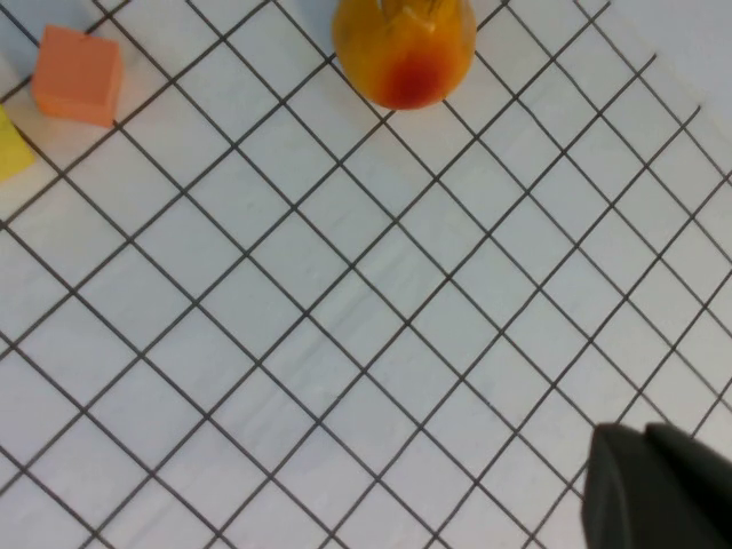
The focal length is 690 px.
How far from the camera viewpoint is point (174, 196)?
39.8 cm

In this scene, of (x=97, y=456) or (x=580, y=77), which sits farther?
(x=580, y=77)

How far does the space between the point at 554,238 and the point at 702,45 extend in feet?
0.562

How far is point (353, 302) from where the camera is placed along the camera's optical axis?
0.425 meters

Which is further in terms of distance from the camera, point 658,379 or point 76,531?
point 658,379

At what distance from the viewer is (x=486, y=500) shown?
0.434m

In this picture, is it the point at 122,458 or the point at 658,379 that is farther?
the point at 658,379

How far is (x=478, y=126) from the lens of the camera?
45.6cm

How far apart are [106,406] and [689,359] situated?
1.250 ft

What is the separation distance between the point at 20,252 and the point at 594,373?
0.359m

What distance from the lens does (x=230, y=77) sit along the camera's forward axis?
411mm

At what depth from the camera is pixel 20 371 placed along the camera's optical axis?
1.221 ft

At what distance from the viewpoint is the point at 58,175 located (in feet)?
1.257

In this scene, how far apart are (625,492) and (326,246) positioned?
1.119 ft

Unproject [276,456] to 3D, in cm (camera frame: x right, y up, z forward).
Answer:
(-4.7, -10.2, 40.3)

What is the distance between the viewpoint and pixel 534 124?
0.467 metres

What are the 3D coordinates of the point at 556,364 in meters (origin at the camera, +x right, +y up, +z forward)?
(0.131, -0.054, 0.456)

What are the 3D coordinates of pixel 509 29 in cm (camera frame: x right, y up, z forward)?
(10.2, 17.0, 46.8)

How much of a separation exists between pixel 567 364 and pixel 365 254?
0.155 metres

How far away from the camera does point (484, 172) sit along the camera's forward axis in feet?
1.494

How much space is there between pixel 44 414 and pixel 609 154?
391 mm
